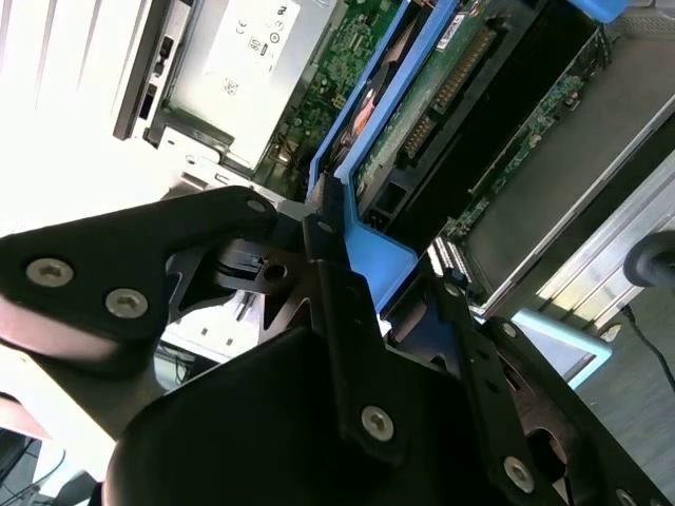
* **pixel (644,17) camera distance:** 337 mm
* **viewer distance to pixel (320,132):** 451 mm
* **pixel (320,132) → pixel (227,374) length:** 410 mm
* **camera-nearest of pixel (65,33) and pixel (227,374):** pixel (227,374)
* **viewer distance to pixel (531,59):** 113 mm
* **camera depth of pixel (369,424):** 64 mm
* **depth to pixel (561,318):** 590 mm
